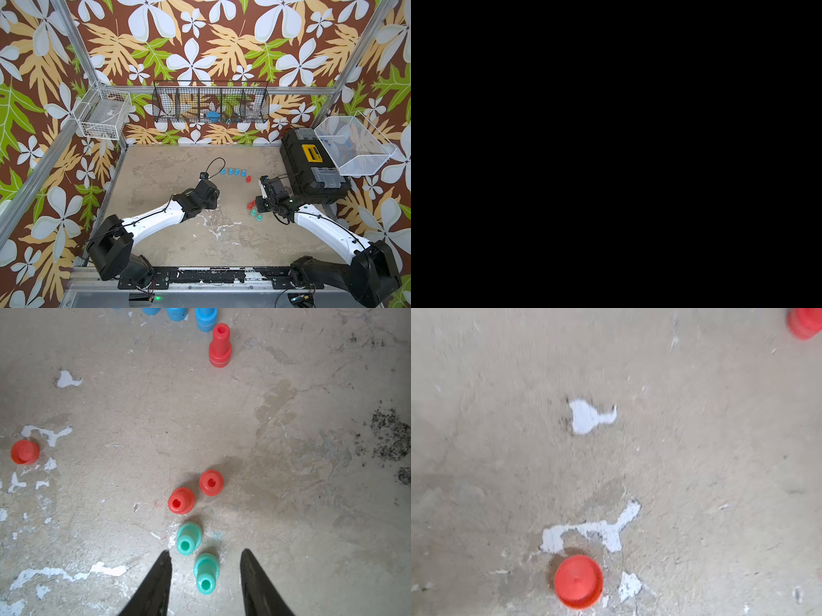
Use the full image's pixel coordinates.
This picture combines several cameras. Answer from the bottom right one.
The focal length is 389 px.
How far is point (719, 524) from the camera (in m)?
0.245
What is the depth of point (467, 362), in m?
0.227
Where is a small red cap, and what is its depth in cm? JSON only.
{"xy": [578, 581], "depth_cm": 21.2}
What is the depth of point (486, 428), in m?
0.221
